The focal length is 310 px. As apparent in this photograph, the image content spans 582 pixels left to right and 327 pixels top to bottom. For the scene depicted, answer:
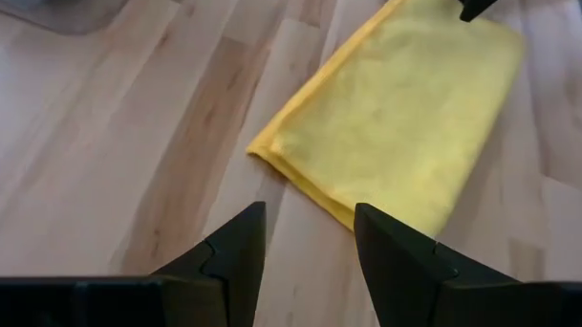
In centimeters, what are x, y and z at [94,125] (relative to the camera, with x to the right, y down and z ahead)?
(-13.7, -2.6, 21.2)

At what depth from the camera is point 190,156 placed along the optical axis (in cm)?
21.8

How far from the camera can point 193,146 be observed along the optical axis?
0.728 feet

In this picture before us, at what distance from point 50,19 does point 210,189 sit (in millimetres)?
186

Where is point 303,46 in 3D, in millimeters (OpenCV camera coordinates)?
(11, -107, 284)

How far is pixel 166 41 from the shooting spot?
0.25 meters

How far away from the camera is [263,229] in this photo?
9.2 centimetres

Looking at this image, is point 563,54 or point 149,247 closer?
point 149,247

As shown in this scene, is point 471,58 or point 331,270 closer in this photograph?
point 331,270

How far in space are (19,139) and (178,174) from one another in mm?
103

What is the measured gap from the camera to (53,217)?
184 mm

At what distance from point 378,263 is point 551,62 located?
418mm

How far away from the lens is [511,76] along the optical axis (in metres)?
0.32

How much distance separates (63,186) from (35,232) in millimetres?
30

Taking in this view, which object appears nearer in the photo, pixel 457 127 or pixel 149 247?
pixel 149 247

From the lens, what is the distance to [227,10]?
28.2 cm

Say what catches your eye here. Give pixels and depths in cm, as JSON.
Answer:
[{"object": "towel", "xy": [400, 115], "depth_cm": 27.2}]

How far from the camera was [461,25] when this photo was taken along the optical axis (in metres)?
0.33
